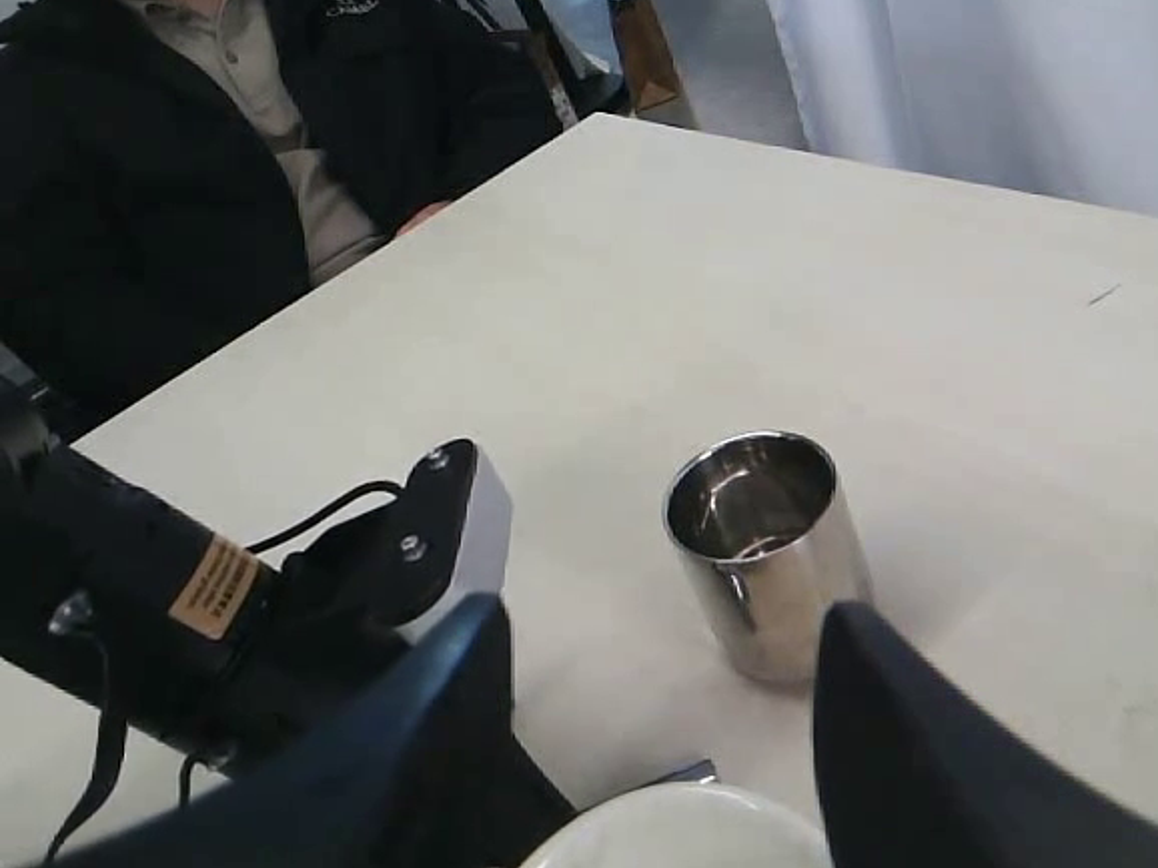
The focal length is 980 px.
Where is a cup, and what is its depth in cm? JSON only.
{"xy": [758, 524], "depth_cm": 38.0}
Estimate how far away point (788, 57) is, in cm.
106.8
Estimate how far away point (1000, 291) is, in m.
0.522
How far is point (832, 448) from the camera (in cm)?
47.8
